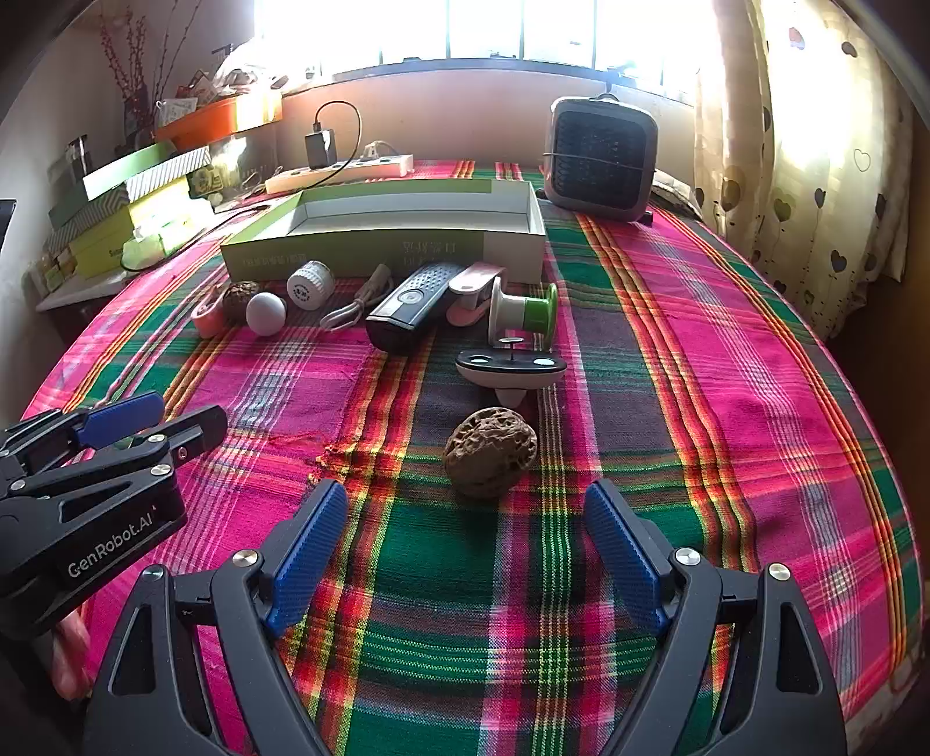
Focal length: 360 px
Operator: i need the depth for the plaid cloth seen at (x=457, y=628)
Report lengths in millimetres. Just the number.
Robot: 89
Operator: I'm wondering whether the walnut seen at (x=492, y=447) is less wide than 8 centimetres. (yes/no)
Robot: yes
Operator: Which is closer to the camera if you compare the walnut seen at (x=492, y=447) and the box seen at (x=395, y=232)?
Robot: walnut
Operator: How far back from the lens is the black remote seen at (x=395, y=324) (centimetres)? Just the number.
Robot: 15.7
